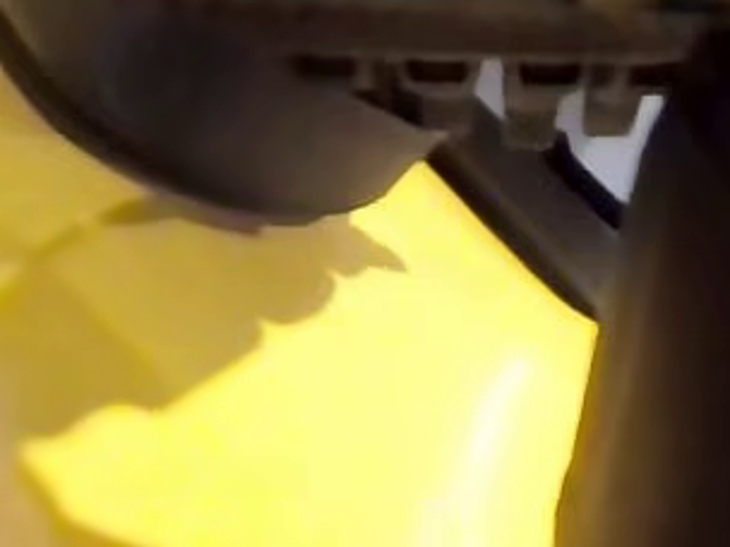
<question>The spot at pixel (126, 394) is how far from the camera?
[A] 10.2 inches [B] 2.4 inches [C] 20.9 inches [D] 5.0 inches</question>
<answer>D</answer>
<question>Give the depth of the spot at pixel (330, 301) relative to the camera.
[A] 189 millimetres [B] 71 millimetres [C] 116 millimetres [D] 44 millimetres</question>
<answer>A</answer>
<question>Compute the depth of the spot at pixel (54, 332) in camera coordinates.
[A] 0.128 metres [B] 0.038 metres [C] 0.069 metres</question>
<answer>A</answer>
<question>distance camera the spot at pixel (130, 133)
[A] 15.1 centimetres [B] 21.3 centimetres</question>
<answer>A</answer>
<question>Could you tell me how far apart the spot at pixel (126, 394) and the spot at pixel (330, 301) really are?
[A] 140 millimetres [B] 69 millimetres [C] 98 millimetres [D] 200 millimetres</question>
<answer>B</answer>
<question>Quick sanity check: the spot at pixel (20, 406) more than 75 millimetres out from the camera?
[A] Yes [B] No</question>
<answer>A</answer>
